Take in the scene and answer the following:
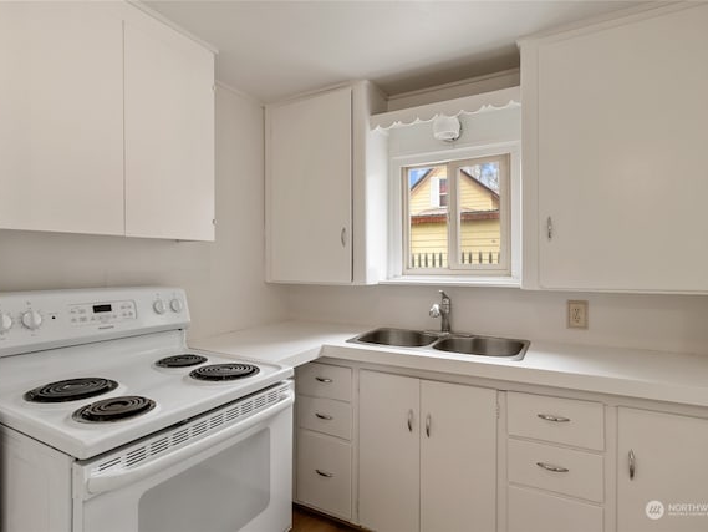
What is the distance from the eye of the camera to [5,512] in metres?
0.98

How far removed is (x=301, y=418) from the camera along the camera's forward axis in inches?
78.6

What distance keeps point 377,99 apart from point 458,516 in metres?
2.08

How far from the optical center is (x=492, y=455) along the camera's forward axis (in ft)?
5.17

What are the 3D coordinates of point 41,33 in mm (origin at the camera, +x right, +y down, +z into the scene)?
(-945, -704, 1172)

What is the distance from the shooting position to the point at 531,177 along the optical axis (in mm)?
1779

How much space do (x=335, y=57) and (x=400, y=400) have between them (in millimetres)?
1608

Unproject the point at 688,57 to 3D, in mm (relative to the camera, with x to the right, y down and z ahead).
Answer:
(1231, -766, 1517)

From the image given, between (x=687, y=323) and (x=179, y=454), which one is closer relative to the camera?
(x=179, y=454)

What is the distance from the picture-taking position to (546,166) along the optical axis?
174cm

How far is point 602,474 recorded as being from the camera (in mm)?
1414

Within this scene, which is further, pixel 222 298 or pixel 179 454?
pixel 222 298

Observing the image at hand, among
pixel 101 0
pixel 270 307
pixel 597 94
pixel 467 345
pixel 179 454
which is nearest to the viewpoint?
pixel 179 454

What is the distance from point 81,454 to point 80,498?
0.09 meters

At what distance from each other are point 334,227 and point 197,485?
143 cm

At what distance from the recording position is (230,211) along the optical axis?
2.23 metres

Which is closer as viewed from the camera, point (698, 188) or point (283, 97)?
point (698, 188)

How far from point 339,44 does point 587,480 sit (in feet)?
6.50

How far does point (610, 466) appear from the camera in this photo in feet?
4.61

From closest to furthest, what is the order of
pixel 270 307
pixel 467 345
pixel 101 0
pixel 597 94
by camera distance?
1. pixel 101 0
2. pixel 597 94
3. pixel 467 345
4. pixel 270 307

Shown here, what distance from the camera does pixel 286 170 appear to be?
236cm

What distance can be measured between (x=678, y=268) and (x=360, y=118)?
5.07ft

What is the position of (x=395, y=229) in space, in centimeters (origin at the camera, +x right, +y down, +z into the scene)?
(25, -22, 247)
